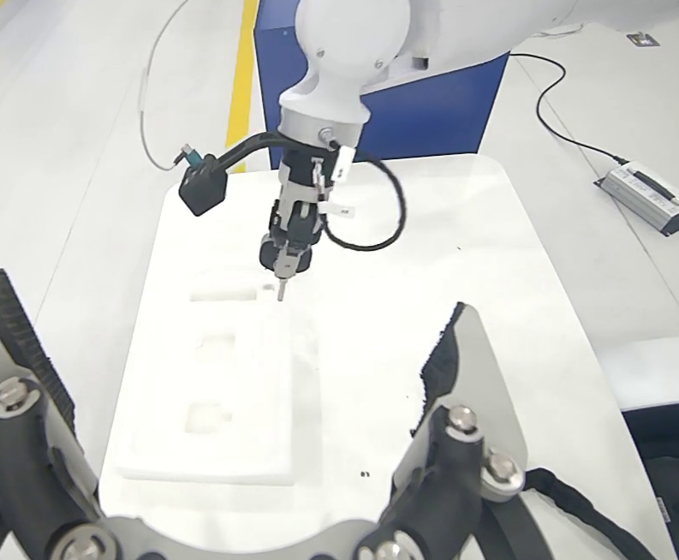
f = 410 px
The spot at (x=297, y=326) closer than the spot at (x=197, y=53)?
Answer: Yes.
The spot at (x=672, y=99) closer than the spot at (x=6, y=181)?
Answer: No.
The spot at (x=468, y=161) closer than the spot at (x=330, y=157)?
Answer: No.
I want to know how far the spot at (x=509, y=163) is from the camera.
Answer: 1.73 metres.
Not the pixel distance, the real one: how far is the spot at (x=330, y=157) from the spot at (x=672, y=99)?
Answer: 2.24 metres.
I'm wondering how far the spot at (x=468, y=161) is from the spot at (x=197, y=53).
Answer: 2.13 metres.
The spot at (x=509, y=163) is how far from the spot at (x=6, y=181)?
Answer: 2.18 metres.
